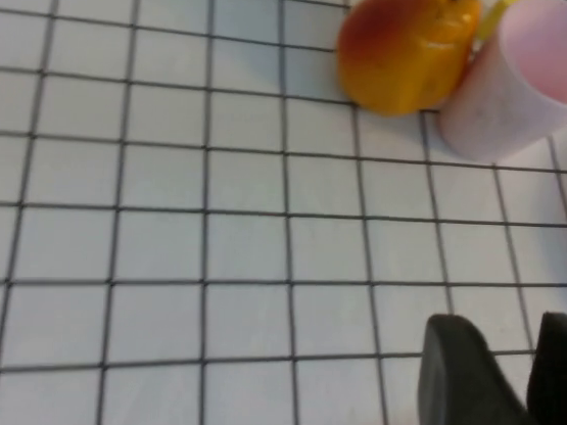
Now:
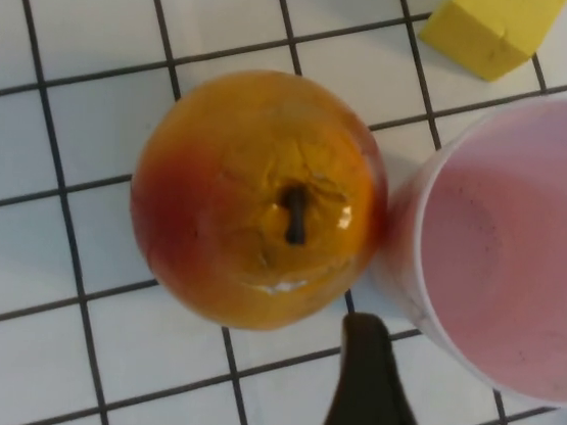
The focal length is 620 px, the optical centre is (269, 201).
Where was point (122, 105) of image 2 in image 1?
[318, 16]
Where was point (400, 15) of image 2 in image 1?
hidden
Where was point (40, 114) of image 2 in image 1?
[274, 8]
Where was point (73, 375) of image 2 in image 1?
[272, 132]
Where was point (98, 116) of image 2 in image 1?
[305, 18]
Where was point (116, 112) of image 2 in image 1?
[315, 19]
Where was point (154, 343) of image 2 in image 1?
[320, 131]
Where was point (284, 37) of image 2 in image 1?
hidden
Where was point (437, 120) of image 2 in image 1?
hidden
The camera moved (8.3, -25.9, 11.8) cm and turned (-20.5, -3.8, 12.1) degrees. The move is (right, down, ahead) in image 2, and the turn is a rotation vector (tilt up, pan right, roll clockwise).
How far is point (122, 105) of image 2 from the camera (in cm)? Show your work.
In image 1: (318, 16)
Lens distortion: small
Corrected for the turn = (318, 16) rotated by (20.5, 3.8, -12.1) degrees = (299, -282)
Shift in y = -282 - 105 = -387 px
Pixels from centre = -282 - 201 = -483 px
Depth = (focal length * move down - pixels from centre * move ahead) / shift = (620 * (-25.9) - (-483) * 11.8) / (-387) = (-16058 - (-5699.4)) / (-387) = -10358.6 / (-387) = 26.8 cm
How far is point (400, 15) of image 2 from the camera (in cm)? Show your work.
In image 1: hidden, so can't triangulate
Estimated depth ~ 28.5 cm
